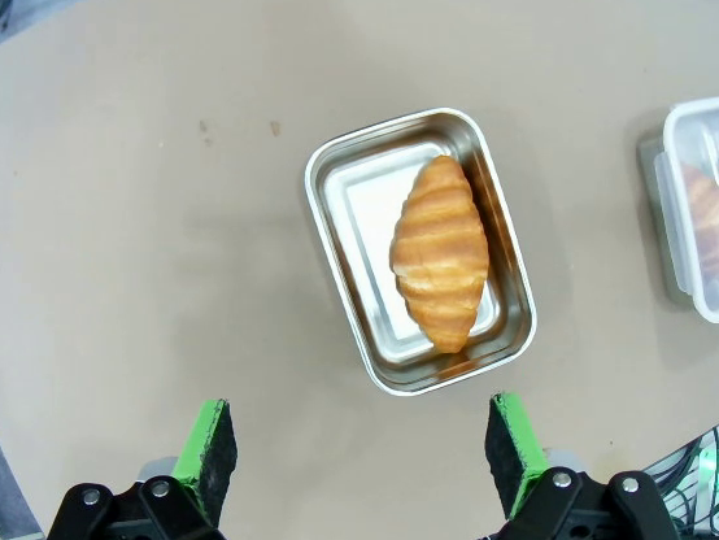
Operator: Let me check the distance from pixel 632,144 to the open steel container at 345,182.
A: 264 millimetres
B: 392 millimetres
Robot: A
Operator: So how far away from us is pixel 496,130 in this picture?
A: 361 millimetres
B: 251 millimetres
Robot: A
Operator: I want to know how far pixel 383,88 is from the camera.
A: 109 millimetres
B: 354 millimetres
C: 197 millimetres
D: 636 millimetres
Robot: B
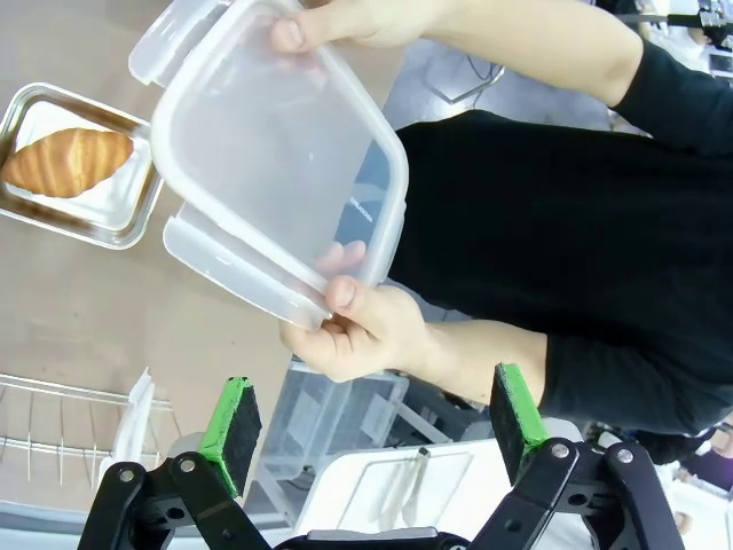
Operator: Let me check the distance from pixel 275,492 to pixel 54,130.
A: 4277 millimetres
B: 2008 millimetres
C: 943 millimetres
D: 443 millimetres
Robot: C
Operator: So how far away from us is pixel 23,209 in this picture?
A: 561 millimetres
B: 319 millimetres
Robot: B
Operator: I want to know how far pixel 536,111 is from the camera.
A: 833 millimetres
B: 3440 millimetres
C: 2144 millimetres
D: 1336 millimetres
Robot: C
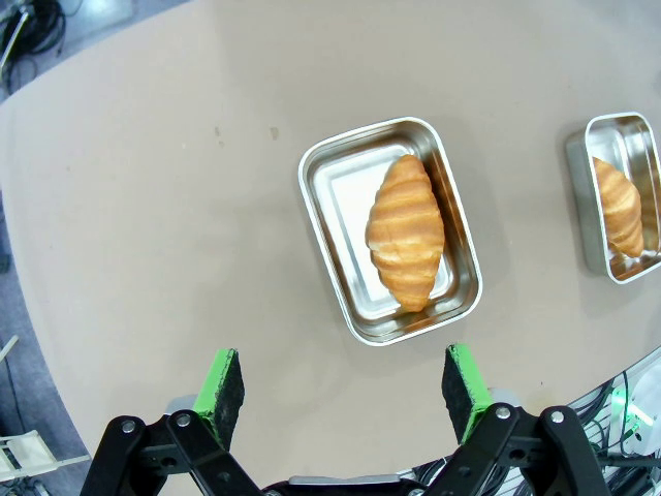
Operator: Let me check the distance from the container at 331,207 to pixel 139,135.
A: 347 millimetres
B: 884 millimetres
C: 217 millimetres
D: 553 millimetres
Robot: C
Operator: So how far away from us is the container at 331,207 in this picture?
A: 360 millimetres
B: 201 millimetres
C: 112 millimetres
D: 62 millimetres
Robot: A
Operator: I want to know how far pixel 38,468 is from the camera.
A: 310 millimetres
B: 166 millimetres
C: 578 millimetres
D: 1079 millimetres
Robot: D
